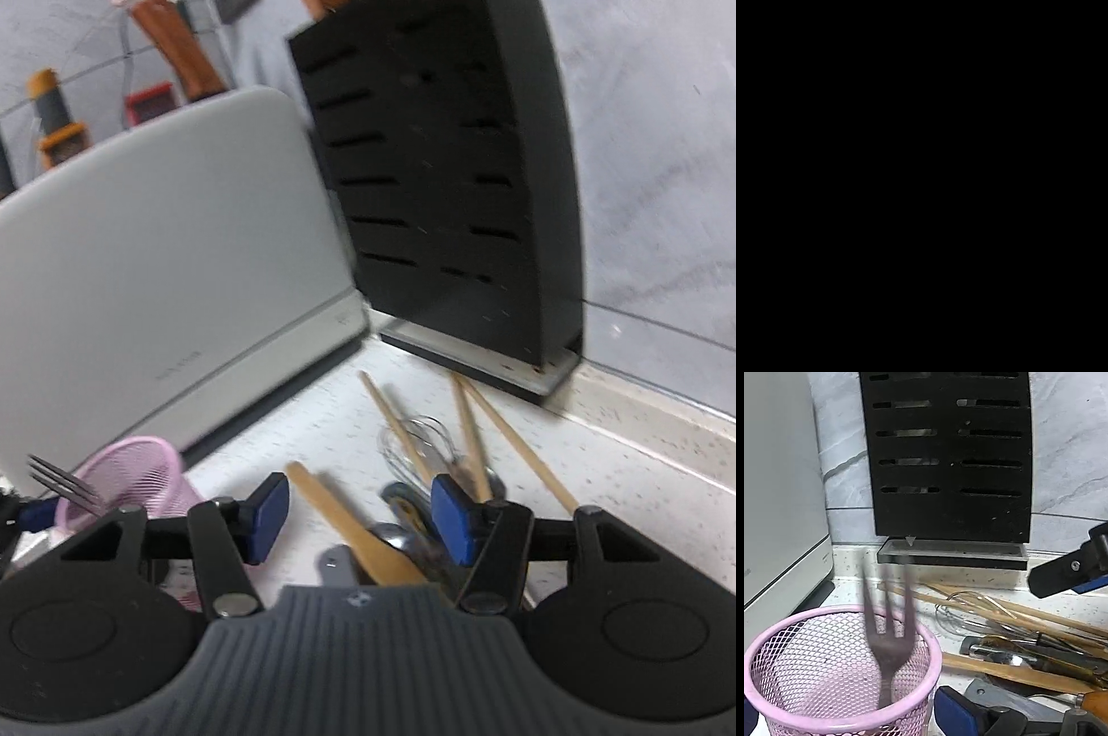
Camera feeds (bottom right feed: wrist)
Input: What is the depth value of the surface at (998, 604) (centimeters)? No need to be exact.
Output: About 37 centimeters.
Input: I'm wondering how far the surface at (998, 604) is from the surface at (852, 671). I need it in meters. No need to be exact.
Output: About 0.23 meters.
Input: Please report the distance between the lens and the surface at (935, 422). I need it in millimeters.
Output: About 322 millimeters.
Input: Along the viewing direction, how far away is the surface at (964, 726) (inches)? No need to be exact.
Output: About 4 inches.
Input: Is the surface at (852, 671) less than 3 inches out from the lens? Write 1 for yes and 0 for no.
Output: 0
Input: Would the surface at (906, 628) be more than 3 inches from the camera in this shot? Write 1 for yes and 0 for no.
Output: 1
